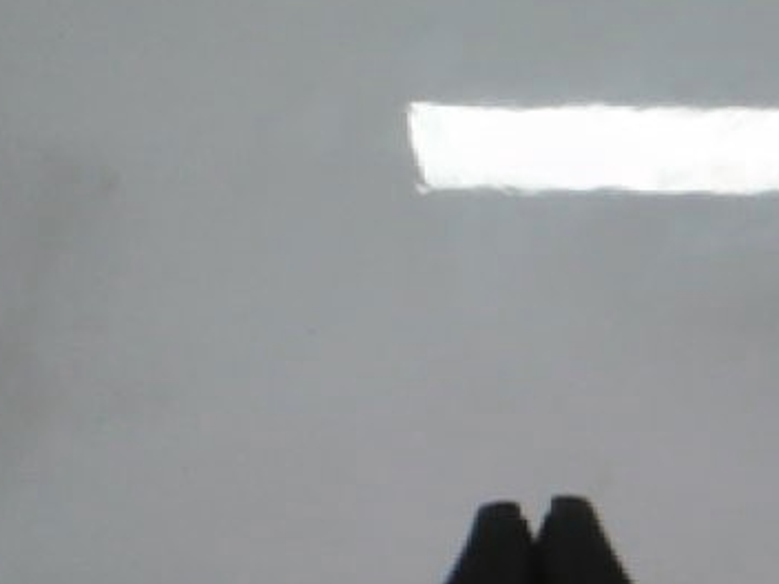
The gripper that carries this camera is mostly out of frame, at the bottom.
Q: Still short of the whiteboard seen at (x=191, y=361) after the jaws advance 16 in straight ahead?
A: nope
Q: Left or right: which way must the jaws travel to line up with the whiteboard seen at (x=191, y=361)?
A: left
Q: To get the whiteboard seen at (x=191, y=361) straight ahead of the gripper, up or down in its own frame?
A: down
